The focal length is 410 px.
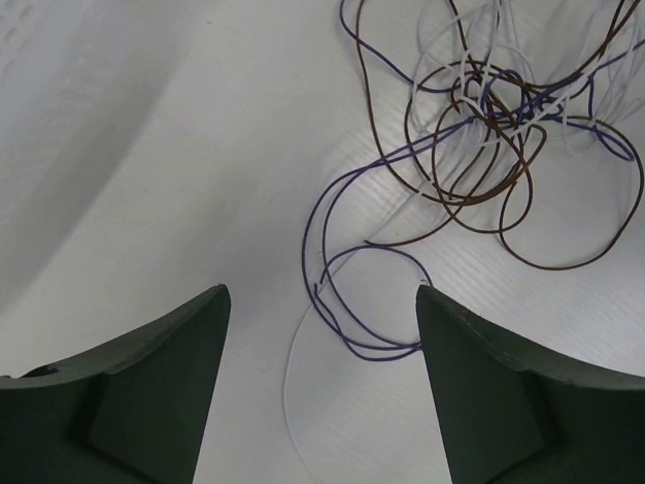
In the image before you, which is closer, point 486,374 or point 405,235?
point 486,374

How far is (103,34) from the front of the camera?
9.17 inches

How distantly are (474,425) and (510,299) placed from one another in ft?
0.58

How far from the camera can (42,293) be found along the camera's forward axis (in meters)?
0.25

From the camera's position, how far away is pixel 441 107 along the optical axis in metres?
0.24

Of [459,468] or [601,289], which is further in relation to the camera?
[601,289]

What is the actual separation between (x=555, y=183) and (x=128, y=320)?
0.28 metres

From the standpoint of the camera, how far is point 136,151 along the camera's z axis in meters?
0.24

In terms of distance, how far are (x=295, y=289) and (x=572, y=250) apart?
17.3cm

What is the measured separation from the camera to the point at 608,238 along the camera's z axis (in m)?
0.24

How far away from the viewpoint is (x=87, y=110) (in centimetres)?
23.9

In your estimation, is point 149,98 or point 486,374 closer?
point 486,374

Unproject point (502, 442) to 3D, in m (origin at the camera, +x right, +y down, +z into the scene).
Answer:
(0.035, 0.039, 0.078)

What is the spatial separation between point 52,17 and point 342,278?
0.743ft

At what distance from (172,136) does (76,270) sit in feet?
0.34

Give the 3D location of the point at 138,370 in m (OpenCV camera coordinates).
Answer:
(-0.037, 0.026, 0.079)

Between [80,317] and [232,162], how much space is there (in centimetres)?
14.0

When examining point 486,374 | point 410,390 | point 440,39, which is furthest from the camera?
point 410,390

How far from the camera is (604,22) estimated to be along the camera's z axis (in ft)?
0.76

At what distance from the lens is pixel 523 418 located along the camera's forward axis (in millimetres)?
69

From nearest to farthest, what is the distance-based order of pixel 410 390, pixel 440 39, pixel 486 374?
pixel 486 374 < pixel 440 39 < pixel 410 390

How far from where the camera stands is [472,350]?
0.09 metres

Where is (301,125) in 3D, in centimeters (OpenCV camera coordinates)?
(-1.4, -6.9, 23.9)
